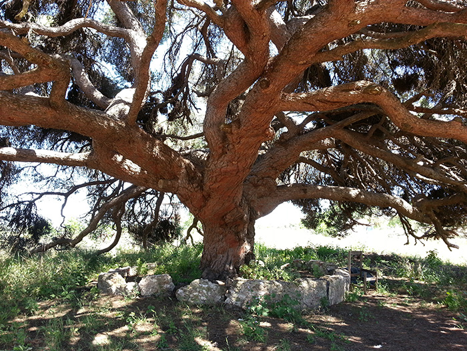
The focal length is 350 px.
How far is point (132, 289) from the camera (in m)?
5.34
